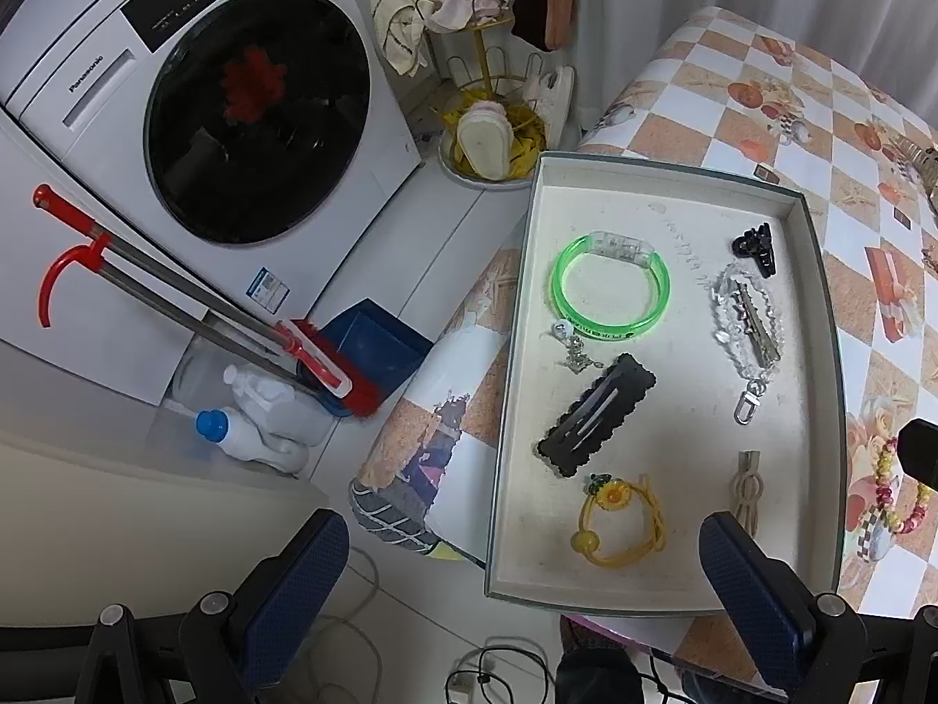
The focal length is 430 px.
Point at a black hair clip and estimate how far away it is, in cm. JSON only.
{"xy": [598, 414], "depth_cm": 24.9}
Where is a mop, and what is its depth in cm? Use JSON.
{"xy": [172, 306], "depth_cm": 40.5}
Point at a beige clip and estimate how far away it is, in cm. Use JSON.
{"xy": [747, 490], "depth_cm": 23.2}
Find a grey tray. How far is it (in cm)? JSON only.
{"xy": [832, 363], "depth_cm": 22.3}
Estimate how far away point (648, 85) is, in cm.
33.9
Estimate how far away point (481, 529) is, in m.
0.246
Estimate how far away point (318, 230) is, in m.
0.802
